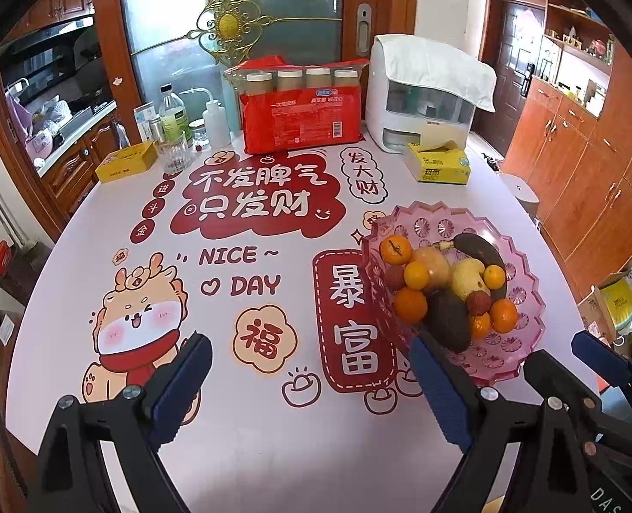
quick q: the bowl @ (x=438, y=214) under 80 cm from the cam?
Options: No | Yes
Yes

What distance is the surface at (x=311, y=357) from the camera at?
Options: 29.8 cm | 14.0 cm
29.8 cm

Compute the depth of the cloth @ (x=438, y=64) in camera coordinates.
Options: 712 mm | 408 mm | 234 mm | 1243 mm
408 mm

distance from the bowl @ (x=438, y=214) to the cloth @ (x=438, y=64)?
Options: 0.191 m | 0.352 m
0.352 m

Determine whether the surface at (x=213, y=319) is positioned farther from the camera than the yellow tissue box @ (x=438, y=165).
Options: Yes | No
No

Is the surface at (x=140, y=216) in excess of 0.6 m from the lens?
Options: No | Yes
No

